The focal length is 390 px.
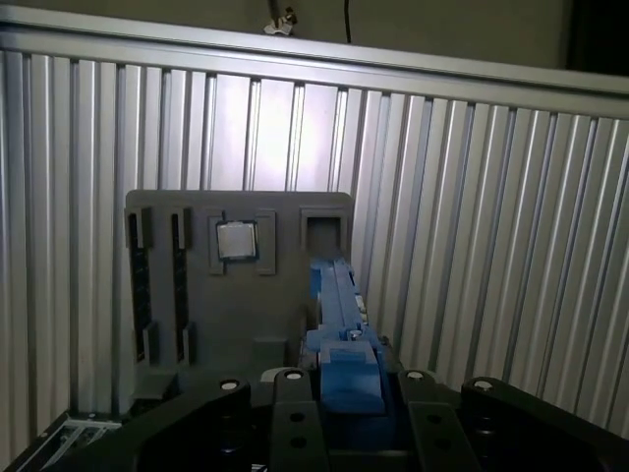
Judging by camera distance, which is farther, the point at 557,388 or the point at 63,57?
the point at 557,388

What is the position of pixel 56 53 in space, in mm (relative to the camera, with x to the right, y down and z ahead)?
(-225, -163, 334)

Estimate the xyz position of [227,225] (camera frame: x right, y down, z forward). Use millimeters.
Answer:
(-78, -13, 347)

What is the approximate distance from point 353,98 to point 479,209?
6.26 inches

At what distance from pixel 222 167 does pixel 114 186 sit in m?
0.100

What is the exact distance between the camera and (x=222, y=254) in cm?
35.0

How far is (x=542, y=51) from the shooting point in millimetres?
1103

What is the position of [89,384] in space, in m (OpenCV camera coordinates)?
(-0.224, 0.144, 0.382)

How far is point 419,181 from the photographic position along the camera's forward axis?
0.367m

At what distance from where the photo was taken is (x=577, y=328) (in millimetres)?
394

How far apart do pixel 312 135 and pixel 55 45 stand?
23.5 cm

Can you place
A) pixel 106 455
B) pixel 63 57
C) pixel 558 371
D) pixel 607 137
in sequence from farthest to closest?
pixel 558 371, pixel 607 137, pixel 63 57, pixel 106 455

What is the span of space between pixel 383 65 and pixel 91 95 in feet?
0.854

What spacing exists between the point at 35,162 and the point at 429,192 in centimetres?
36.2

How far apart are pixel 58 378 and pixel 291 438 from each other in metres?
0.399

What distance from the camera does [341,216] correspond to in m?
0.361

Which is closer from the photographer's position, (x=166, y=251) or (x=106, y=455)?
(x=106, y=455)

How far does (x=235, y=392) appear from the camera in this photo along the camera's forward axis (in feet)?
0.341

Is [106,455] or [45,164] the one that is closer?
[106,455]

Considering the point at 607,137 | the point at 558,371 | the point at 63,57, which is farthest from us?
the point at 558,371

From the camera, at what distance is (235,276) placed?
363mm

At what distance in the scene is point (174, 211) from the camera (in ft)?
1.091

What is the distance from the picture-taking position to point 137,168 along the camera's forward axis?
1.152 ft
